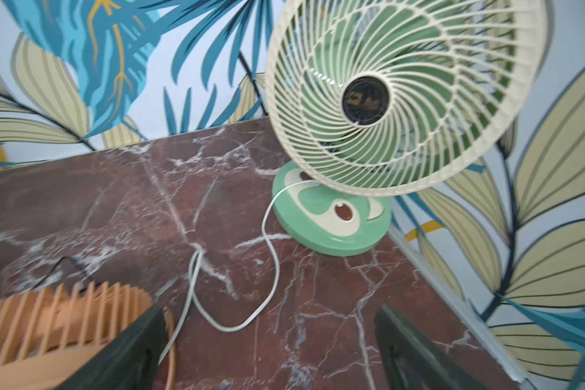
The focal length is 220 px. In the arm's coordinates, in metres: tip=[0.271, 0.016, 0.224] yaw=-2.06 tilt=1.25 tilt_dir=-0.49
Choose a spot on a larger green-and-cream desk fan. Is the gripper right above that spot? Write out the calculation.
Larger green-and-cream desk fan: at (399, 83)
Going straight down, the gripper lands at: (266, 384)
Error right in the image ~ 0.115 m
Error up in the image ~ 0.176 m
Image right, in the arm's axes = (cos(yaw), sin(yaw)) = (cos(-2.06), sin(-2.06)) = (-0.470, -0.883)
Image up, in the arm's axes = (-sin(yaw), cos(yaw)) = (0.883, -0.470)
Move = error right * image right + error up * image up = 0.115 * (-0.470, -0.883) + 0.176 * (0.883, -0.470) = (0.101, -0.184) m
Target = tip + move = (0.271, 0.016) + (0.101, -0.184) = (0.372, -0.168) m
Distance to move = sqrt(0.101**2 + (-0.184)**2) = 0.210 m
Lined up (within 0.02 m)? 0.210 >= 0.02, so no
